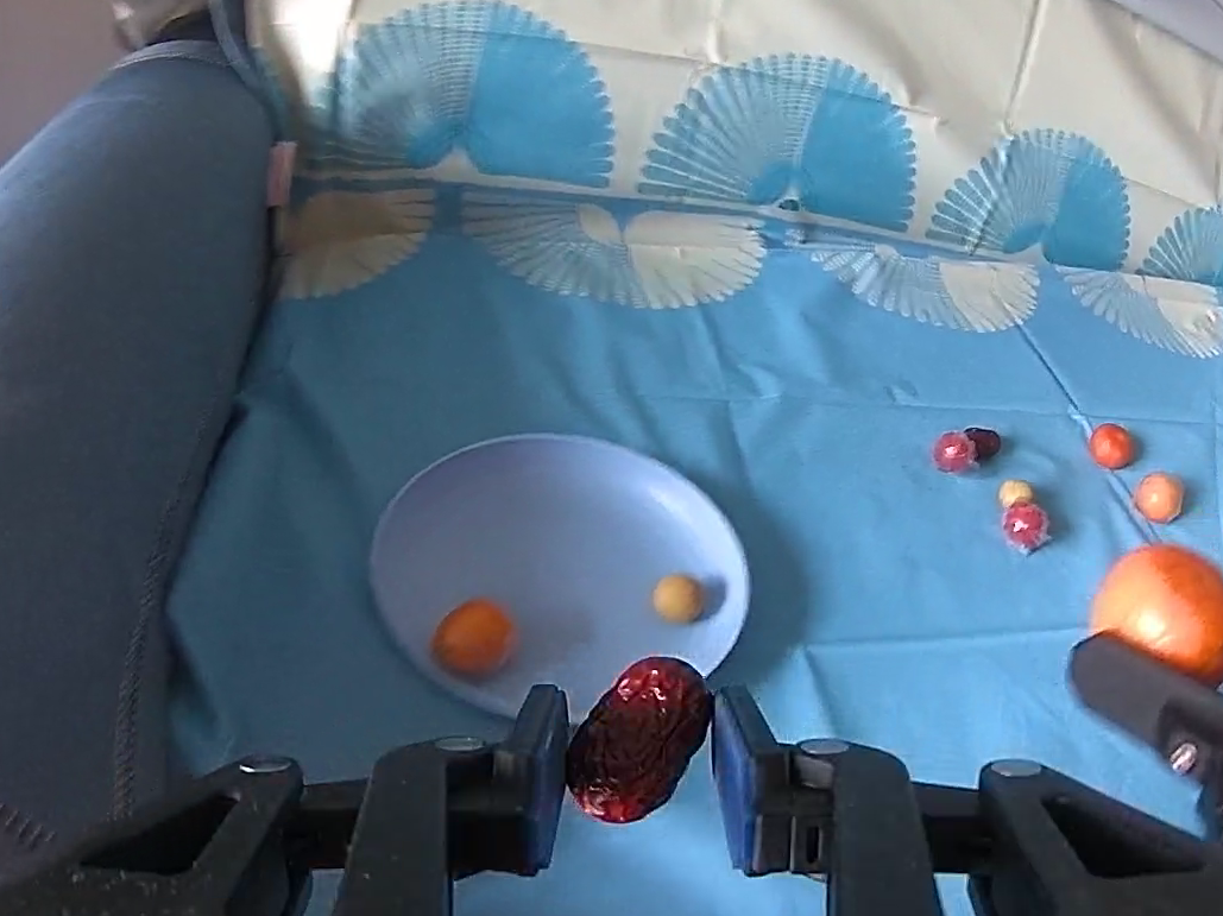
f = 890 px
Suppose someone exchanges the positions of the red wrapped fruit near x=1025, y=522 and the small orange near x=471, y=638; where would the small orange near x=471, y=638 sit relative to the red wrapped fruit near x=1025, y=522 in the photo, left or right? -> right
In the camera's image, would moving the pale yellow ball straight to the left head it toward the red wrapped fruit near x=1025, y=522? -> no
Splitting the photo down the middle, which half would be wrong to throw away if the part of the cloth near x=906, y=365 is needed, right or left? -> right
